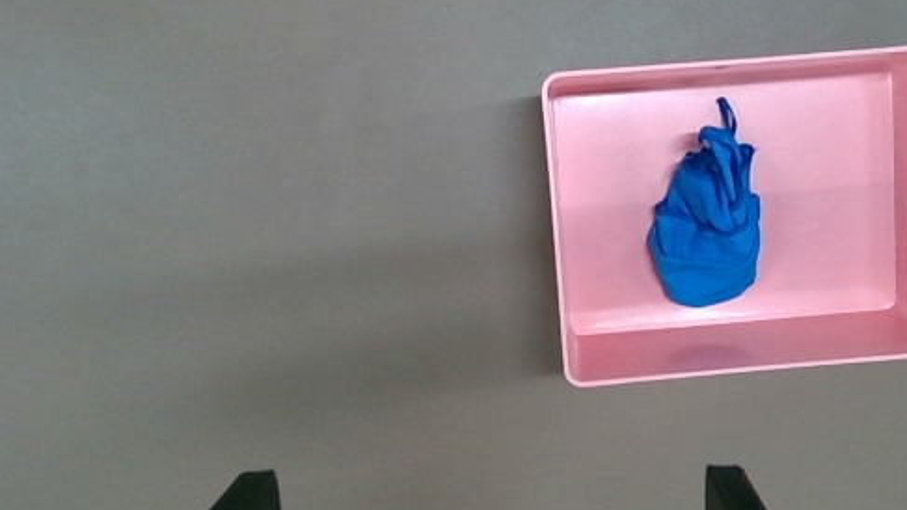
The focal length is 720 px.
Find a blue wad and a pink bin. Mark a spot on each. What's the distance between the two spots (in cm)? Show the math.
Blue wad: at (704, 239), depth ≈ 61.5 cm
Pink bin: at (861, 133), depth ≈ 63.1 cm
Gap in the image plane ≈ 17.0 cm
Depth gap = 63.1 - 61.5 = 1.6 cm
Straight-line distance = sqrt(gap in the image plane^2 + depth gap^2) = sqrt(17.0^2 + 1.6^2) = 17.1 cm
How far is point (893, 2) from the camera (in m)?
0.616
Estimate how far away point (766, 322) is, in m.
0.646
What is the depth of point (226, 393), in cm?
65.5
